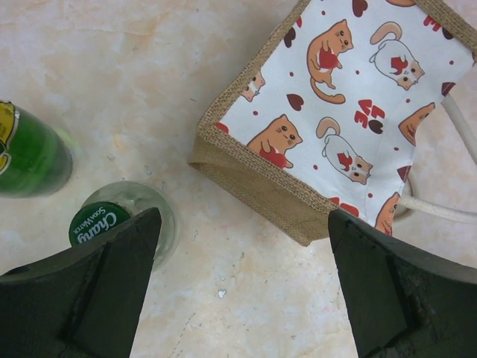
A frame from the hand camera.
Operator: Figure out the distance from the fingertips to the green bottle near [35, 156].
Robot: 16.2 centimetres
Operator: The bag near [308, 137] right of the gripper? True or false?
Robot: true
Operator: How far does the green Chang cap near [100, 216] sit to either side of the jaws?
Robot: 6.3 centimetres left
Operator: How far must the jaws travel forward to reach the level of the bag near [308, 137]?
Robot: 7.7 centimetres
